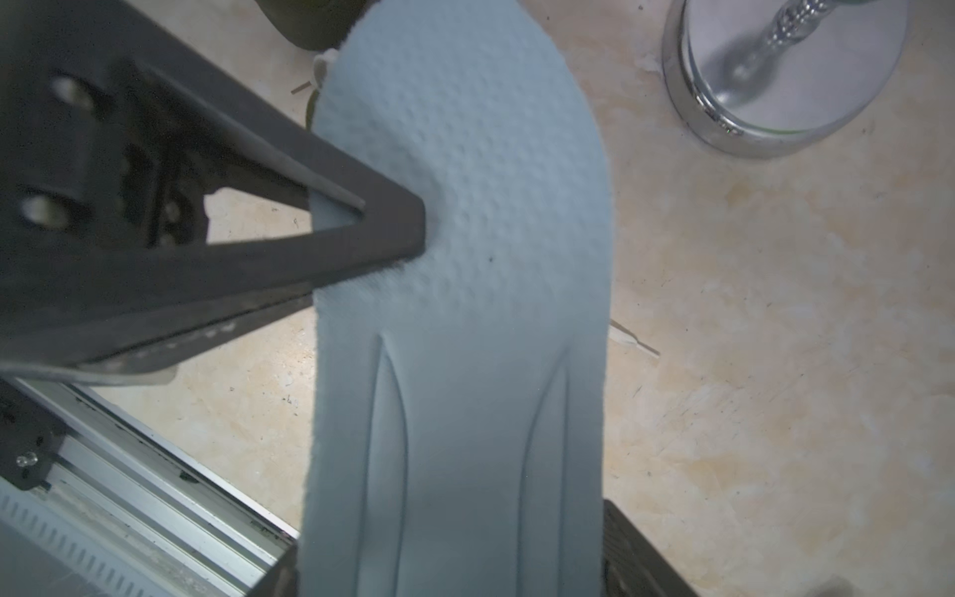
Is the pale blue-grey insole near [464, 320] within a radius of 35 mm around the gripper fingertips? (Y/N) N.
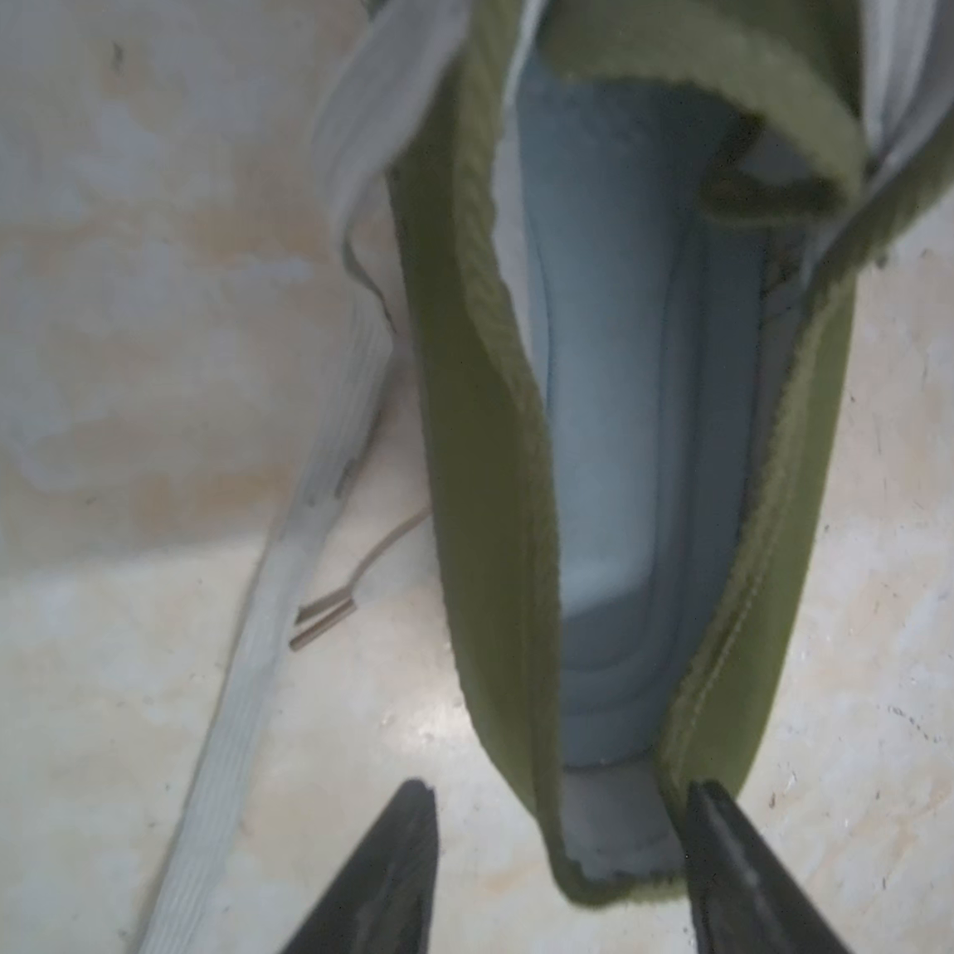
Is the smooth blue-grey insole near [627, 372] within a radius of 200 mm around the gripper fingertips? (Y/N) Y.
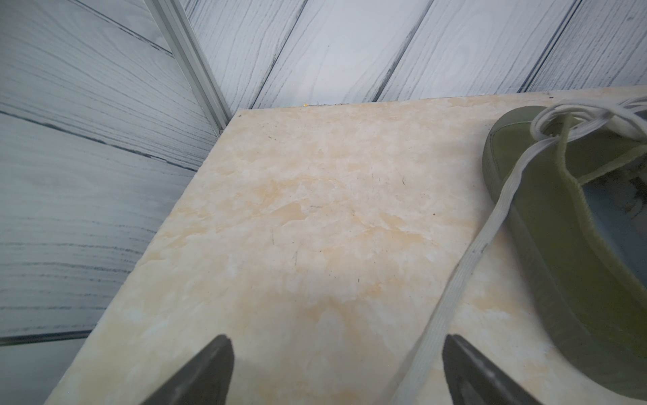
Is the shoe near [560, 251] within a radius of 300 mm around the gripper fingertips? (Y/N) Y.
